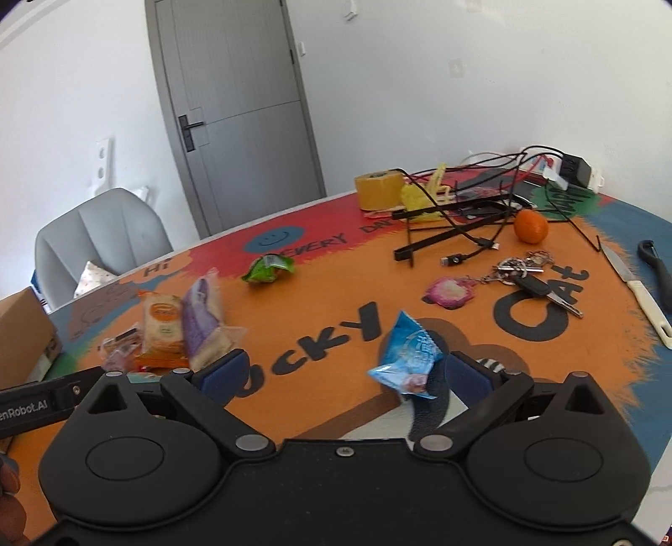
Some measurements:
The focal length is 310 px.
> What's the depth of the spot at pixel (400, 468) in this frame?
5.0 centimetres.
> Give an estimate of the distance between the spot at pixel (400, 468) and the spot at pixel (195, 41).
206.6 centimetres.
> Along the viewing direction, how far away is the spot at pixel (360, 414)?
17.7 centimetres.
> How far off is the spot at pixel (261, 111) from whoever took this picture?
164.1 centimetres.
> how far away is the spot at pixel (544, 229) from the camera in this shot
29.1 centimetres.
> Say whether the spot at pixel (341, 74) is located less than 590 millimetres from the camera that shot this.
No.
